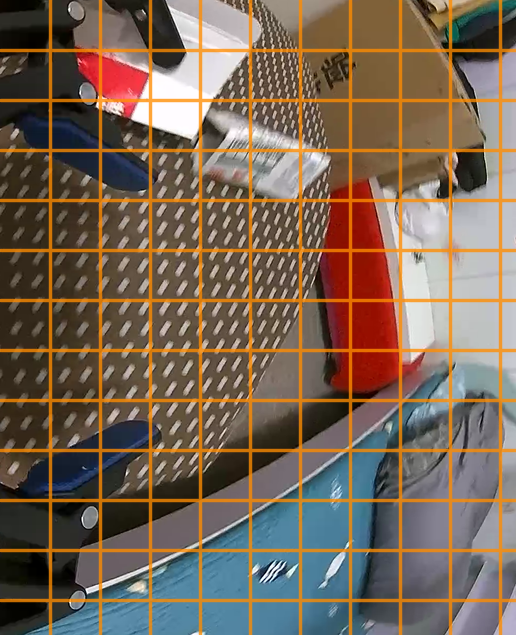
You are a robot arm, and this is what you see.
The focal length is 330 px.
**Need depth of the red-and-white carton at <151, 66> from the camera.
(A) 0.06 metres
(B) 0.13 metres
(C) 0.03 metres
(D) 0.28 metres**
(B)

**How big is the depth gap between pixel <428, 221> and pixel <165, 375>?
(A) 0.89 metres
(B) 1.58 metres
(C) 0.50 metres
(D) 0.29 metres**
(A)

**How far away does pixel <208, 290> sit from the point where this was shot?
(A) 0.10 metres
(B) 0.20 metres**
(B)

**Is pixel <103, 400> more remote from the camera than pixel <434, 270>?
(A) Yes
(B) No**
(B)

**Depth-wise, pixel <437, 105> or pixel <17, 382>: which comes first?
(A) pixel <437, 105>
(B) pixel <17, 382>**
(B)

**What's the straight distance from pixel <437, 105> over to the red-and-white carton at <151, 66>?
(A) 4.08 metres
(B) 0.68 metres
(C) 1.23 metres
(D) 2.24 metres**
(B)

